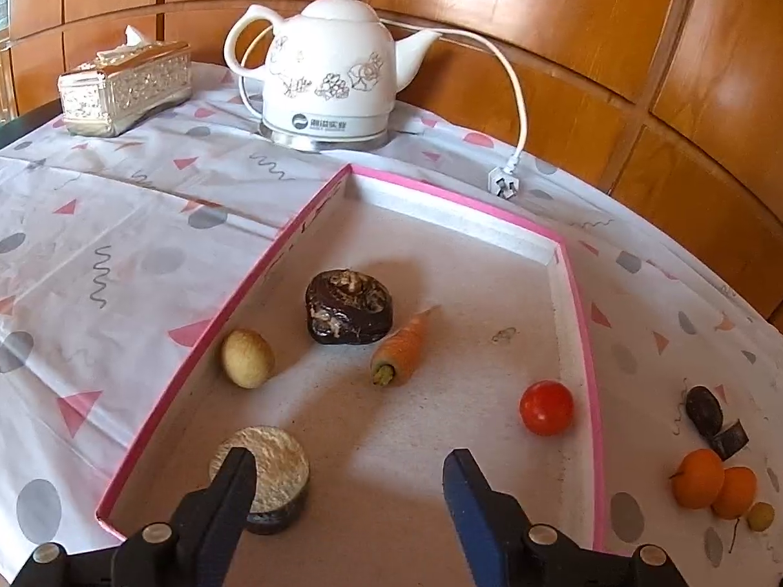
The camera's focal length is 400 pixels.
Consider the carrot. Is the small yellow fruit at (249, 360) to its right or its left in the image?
left
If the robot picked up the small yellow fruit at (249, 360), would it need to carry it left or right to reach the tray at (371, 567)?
right
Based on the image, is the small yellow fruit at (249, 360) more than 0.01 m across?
yes
